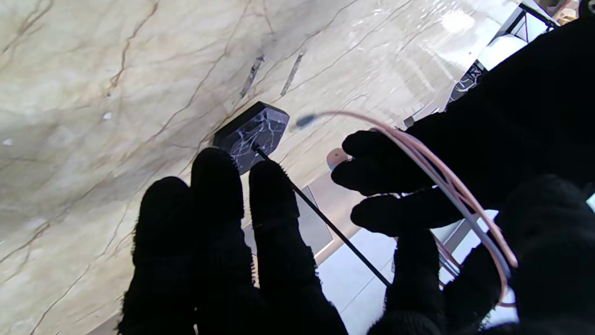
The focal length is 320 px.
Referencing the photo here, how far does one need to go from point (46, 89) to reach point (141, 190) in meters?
0.128

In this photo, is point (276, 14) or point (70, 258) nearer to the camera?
point (276, 14)

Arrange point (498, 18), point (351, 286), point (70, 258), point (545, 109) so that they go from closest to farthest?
1. point (545, 109)
2. point (70, 258)
3. point (351, 286)
4. point (498, 18)

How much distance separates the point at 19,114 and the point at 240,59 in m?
0.139

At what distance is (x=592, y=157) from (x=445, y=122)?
0.241 ft

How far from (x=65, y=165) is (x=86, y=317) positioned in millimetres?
272

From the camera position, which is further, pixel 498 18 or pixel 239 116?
pixel 498 18

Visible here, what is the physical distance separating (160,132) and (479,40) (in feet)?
2.586

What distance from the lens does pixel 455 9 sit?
48.3 centimetres

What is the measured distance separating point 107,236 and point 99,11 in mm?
209

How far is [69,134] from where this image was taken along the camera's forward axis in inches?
7.41

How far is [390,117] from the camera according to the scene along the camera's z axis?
2.241 feet

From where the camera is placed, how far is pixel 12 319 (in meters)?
0.279

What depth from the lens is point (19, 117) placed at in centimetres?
16.1

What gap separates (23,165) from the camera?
18.2cm

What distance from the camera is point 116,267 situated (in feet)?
1.112

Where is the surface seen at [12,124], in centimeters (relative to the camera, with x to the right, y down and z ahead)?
(-14.6, -2.2, 16.1)

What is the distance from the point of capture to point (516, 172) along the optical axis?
0.569 ft

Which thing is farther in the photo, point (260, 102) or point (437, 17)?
point (437, 17)

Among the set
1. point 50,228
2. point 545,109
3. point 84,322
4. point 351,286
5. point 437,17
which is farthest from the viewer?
point 351,286

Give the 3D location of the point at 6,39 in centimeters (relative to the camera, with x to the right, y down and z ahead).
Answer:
(-12.5, -5.5, 13.5)

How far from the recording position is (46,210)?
0.217 metres

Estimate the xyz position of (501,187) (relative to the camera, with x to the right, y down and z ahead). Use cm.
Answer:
(11.6, 1.2, 17.7)
